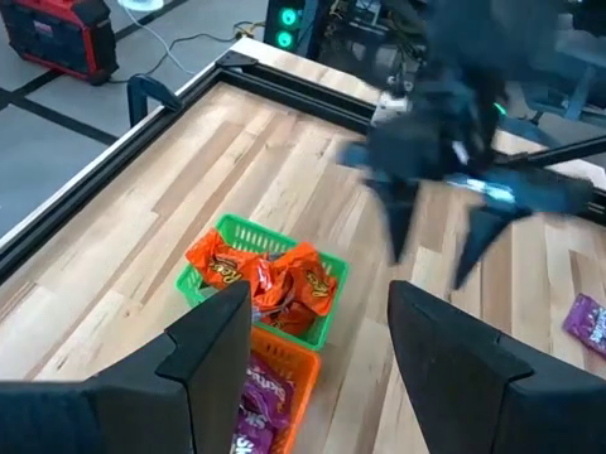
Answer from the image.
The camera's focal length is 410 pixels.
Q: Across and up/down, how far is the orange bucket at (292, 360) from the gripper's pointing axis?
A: Left: 7 millimetres; down: 188 millimetres.
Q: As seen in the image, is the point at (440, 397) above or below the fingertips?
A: Below.
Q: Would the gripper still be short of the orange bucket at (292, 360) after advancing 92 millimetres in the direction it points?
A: Yes.
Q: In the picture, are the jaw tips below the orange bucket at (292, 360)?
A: No.
